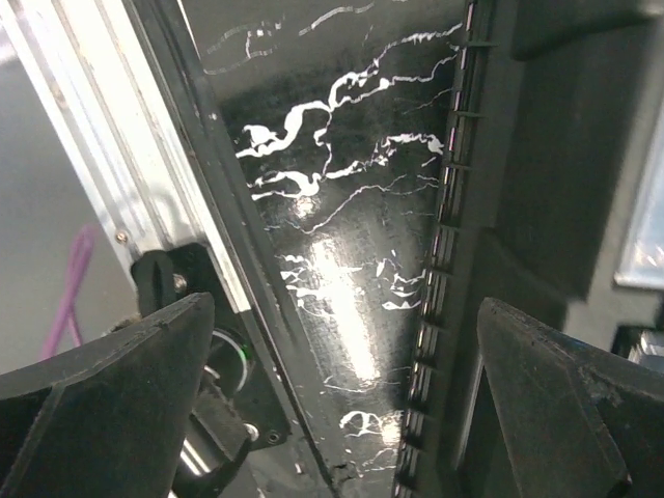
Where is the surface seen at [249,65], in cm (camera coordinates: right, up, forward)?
(-5.7, 12.9, 31.8)

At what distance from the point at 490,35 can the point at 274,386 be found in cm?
31.6

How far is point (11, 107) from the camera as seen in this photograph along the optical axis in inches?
13.51

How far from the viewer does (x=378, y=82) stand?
0.312 metres

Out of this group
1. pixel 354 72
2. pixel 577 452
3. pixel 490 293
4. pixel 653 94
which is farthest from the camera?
pixel 354 72

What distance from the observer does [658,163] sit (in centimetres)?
12.0

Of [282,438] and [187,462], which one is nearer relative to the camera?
[187,462]

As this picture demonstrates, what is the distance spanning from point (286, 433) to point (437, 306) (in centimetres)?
23.5

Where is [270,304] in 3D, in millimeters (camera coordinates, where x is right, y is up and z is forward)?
(-50, -46, 371)

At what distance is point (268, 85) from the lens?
0.320 metres

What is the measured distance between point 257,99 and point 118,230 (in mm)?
155

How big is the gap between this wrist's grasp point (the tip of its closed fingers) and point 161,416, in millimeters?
63

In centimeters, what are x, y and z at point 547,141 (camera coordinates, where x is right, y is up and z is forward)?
(8.0, 4.0, 16.3)

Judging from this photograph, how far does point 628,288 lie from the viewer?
132mm

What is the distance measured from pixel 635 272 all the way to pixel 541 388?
5.7cm

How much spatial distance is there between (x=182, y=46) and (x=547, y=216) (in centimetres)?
27.7

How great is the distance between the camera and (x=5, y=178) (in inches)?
14.19

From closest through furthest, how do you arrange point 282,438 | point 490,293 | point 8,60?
point 490,293 → point 8,60 → point 282,438

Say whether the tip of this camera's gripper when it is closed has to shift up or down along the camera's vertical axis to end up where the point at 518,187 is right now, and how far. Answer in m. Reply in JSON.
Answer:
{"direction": "up", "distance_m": 0.045}

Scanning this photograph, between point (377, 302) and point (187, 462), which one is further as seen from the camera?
point (377, 302)

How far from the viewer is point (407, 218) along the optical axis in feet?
1.108

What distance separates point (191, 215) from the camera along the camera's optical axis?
1.165ft

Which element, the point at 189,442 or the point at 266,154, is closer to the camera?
the point at 189,442

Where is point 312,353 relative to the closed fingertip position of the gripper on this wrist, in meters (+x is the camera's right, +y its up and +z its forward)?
(-0.019, -0.069, 0.230)

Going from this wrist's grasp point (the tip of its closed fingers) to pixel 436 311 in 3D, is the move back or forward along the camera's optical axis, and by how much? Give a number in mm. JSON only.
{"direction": "forward", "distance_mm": 96}

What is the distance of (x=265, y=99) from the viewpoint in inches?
12.71
